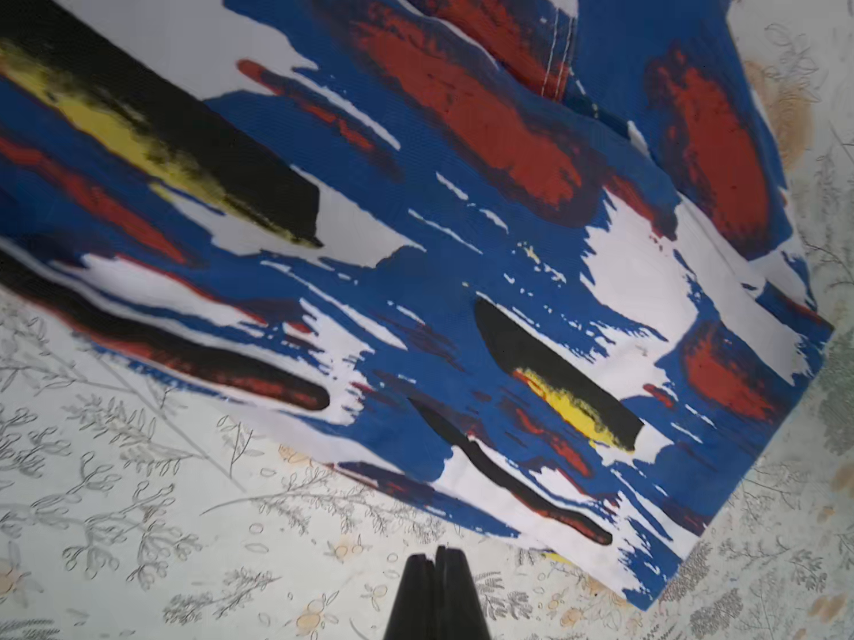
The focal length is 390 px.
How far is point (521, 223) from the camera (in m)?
0.187
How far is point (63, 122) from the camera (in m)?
0.129
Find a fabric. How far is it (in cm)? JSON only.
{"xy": [429, 226], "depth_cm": 17.6}
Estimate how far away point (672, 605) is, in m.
0.345
